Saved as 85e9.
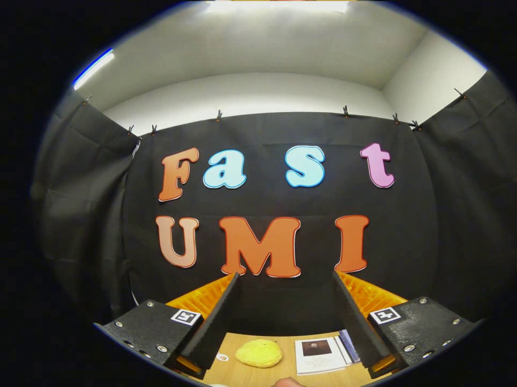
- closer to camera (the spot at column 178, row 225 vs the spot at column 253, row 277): spot at column 253, row 277
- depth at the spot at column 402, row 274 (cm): 53.7
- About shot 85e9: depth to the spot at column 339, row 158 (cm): 78.1
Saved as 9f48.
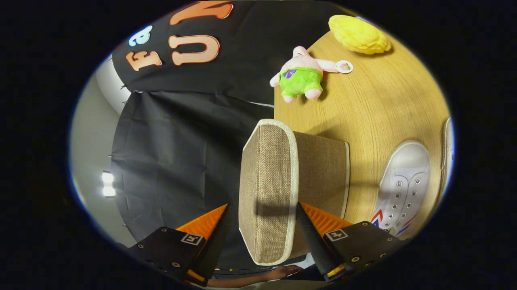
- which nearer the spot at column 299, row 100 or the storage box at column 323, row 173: storage box at column 323, row 173
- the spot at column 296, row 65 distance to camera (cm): 27.2
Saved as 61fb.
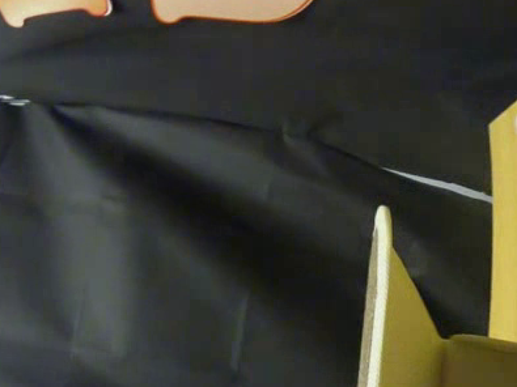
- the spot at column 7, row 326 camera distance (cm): 86.9
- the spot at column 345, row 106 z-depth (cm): 89.8
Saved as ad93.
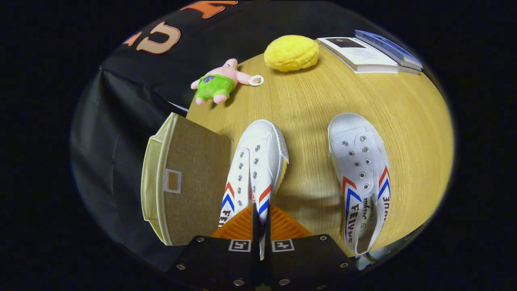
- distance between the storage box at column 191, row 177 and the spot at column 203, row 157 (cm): 5.1
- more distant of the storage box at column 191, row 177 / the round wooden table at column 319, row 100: round wooden table
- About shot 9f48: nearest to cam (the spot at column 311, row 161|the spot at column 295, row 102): spot at column 311, row 161
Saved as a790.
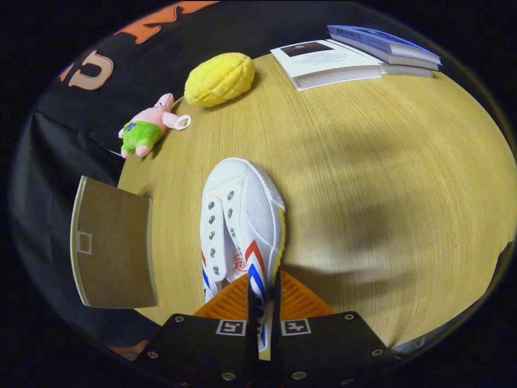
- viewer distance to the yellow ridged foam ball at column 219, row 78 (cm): 24.0
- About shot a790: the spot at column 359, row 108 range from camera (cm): 17.6
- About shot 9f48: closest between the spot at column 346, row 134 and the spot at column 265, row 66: spot at column 346, row 134
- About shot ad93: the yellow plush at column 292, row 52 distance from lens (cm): 21.5
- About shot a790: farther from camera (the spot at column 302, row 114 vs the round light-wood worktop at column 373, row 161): spot at column 302, row 114
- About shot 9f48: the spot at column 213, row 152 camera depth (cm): 84.2
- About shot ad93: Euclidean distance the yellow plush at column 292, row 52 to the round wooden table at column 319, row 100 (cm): 14.9
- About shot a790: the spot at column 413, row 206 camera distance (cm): 11.8
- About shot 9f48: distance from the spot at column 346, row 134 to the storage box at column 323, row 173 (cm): 12.8
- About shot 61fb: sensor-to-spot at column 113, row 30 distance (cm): 83.1
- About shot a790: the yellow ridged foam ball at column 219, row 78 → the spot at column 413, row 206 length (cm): 34.7
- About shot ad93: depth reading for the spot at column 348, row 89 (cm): 20.8
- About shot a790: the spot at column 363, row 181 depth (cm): 15.2
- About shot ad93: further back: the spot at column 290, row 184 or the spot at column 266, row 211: spot at column 290, row 184
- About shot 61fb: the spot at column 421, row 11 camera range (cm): 60.9
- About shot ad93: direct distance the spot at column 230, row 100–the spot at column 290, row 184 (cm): 35.3
